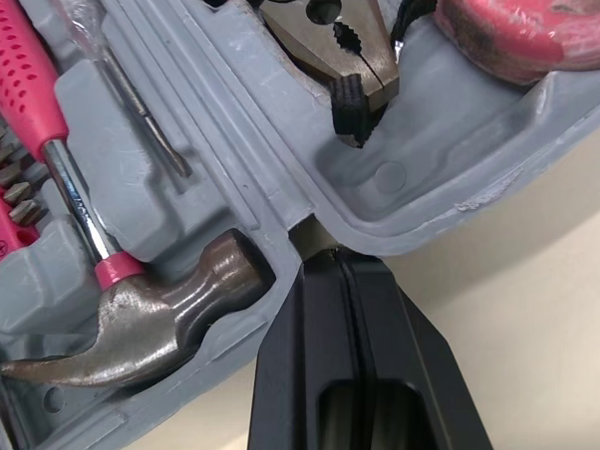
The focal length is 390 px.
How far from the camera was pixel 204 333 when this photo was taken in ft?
0.32

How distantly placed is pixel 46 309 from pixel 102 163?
1.76 inches

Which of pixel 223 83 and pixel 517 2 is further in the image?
pixel 223 83

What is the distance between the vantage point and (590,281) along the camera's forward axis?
0.10 m

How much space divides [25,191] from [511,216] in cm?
14.4

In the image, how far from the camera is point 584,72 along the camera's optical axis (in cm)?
8.2

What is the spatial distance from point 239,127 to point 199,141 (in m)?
0.01

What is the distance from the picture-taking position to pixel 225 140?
0.331 ft

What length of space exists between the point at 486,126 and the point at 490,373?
0.06 metres

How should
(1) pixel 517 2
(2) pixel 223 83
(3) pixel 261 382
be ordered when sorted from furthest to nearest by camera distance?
(2) pixel 223 83, (1) pixel 517 2, (3) pixel 261 382

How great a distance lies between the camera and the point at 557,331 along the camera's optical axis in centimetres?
9.6

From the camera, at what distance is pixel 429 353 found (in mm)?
65

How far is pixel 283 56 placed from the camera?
104 mm

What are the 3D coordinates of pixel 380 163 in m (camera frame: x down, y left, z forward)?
(-0.015, -0.020, 0.097)

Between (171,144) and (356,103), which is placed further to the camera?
(171,144)

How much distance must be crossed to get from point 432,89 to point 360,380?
74 mm

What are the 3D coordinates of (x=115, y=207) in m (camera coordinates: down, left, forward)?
(-0.005, 0.052, 0.110)

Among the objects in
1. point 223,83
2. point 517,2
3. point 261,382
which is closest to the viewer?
point 261,382

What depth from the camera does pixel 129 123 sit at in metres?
0.11

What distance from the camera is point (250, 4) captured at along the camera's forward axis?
109 mm

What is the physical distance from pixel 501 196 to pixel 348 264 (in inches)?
1.39

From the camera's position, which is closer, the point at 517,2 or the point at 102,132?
the point at 517,2

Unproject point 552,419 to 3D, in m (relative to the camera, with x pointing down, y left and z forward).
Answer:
(0.047, -0.061, 0.094)
